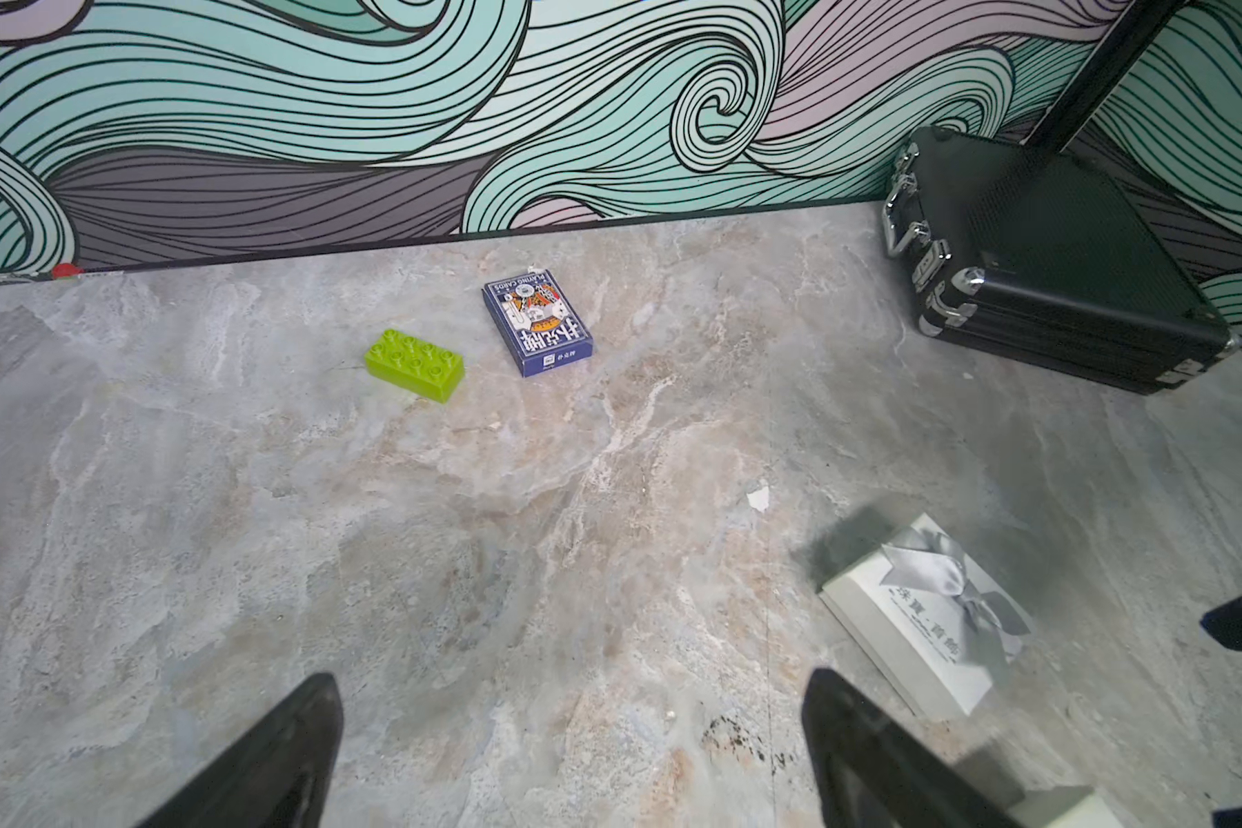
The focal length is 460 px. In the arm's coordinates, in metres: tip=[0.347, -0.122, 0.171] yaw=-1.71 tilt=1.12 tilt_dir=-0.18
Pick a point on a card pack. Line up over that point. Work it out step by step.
Card pack: pixel (537, 326)
Going straight down, the gripper lands at: (546, 753)
Offset right in the image: about -0.017 m
Offset up in the image: about 0.262 m
Image right, in the arm's axes = (cos(yaw), sin(yaw)) = (cos(-1.71), sin(-1.71)) = (-0.139, -0.990)
Image up, in the arm's axes = (-sin(yaw), cos(yaw)) = (0.990, -0.139)
Move = offset right * image right + offset up * image up = -0.017 * (-0.139, -0.990) + 0.262 * (0.990, -0.139) = (0.262, -0.020) m
Target = tip + move = (0.347, -0.122) + (0.262, -0.020) = (0.609, -0.142) m
Distance to move = sqrt(0.262^2 + (-0.020)^2) = 0.263 m
Lined up before moving (within 0.02 m)? 0.263 >= 0.02, so no
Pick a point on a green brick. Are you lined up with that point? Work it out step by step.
Green brick: pixel (415, 362)
Going straight down, the gripper lands at: (546, 753)
Offset right in the image: about -0.102 m
Offset up in the image: about 0.218 m
Image right, in the arm's axes = (cos(yaw), sin(yaw)) = (cos(-1.71), sin(-1.71)) = (-0.139, -0.990)
Image up, in the arm's axes = (-sin(yaw), cos(yaw)) = (0.990, -0.139)
Move = offset right * image right + offset up * image up = -0.102 * (-0.139, -0.990) + 0.218 * (0.990, -0.139) = (0.230, 0.071) m
Target = tip + move = (0.347, -0.122) + (0.230, 0.071) = (0.577, -0.051) m
Distance to move = sqrt(0.230^2 + 0.071^2) = 0.241 m
Lined up (within 0.02 m)? 0.241 >= 0.02, so no
